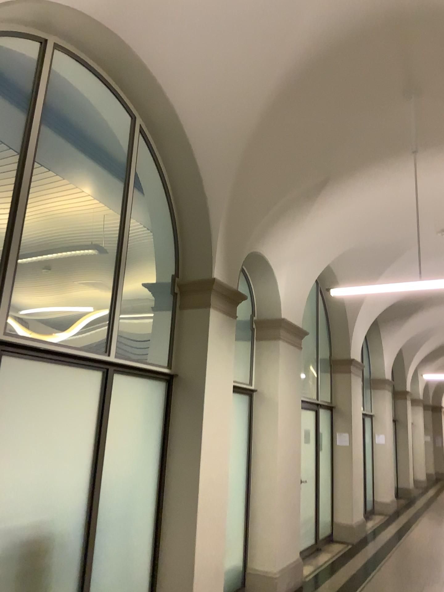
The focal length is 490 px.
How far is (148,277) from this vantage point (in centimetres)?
431

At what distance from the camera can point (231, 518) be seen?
4625 mm

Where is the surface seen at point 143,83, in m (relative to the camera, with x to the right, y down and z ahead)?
(-0.61, -1.62, 3.85)

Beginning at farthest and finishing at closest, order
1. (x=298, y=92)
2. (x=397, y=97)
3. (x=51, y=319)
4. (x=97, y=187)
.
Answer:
(x=397, y=97) → (x=298, y=92) → (x=97, y=187) → (x=51, y=319)

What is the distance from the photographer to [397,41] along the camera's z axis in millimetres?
3783

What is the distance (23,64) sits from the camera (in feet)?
12.7

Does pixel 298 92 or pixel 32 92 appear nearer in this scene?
pixel 32 92

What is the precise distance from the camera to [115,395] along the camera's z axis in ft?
12.2

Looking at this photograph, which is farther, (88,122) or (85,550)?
(88,122)

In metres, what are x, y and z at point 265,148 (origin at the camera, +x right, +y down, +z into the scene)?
(0.41, -1.29, 4.48)

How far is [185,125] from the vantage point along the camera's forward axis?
416 centimetres

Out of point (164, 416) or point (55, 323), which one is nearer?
point (55, 323)

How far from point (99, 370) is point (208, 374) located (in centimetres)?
110

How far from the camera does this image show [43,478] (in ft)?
10.0

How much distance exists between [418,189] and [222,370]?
2.38 meters

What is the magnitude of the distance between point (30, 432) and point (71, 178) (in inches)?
67.9

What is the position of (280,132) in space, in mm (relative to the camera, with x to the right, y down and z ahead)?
(527, -1416, 4410)

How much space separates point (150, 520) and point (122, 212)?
8.20 ft

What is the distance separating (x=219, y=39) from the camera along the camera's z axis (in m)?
3.65

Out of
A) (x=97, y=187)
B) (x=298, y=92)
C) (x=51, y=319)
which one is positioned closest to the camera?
(x=51, y=319)

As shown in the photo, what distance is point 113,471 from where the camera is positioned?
362 centimetres

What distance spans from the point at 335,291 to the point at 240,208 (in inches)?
47.0

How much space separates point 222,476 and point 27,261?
2.58 m
